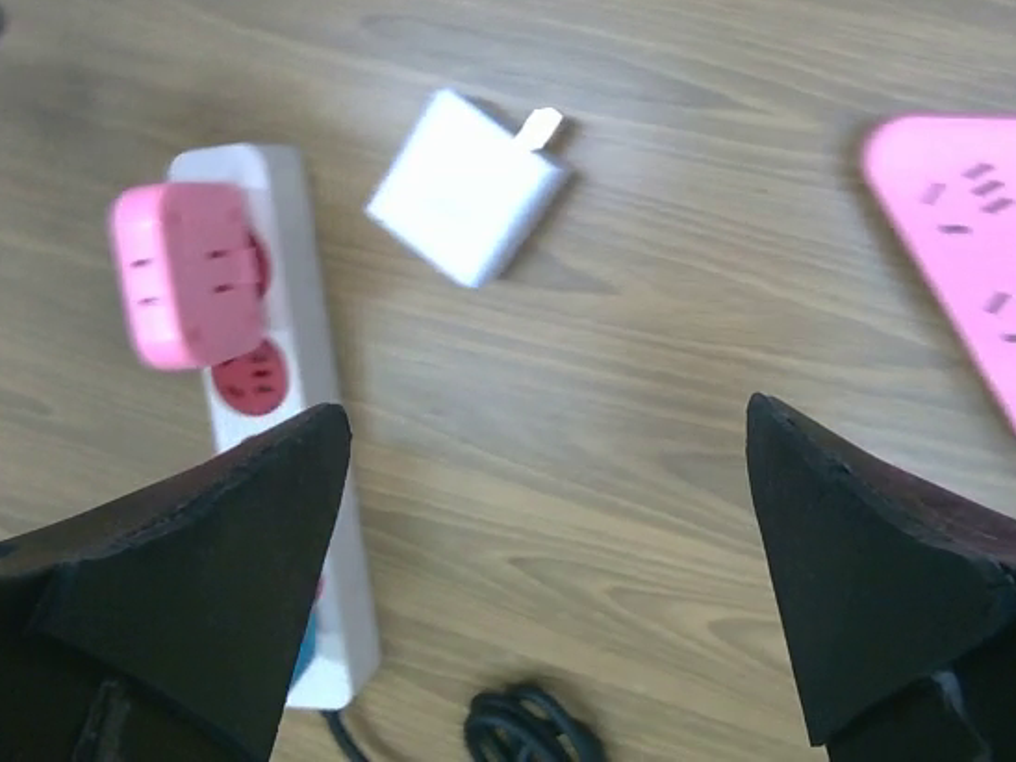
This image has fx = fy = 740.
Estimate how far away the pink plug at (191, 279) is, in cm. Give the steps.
Real span: about 6.3 cm
Endpoints: (174, 184), (208, 366)
Span in pixels = sqrt((208 - 174)^2 + (366 - 184)^2) = 185 px
Depth = focal length * real span / span in pixels = 740 * 6.3 / 185 = 25.2 cm
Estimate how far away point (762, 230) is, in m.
0.280
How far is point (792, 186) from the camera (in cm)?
27.5
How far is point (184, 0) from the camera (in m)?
0.308
